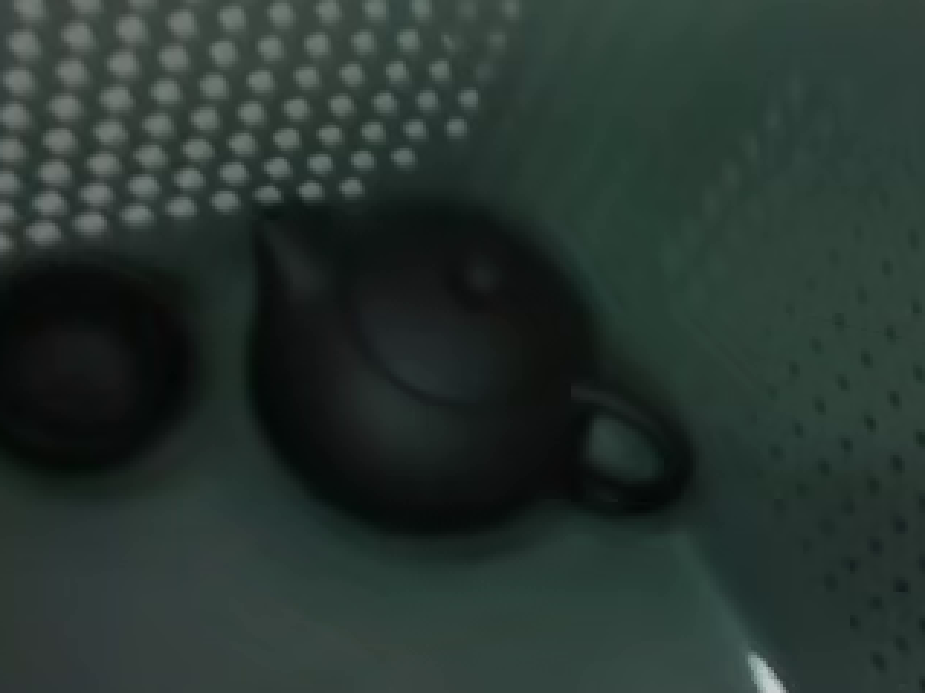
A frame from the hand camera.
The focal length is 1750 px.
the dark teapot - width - 7.7 cm.
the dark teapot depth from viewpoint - 37.2 cm.
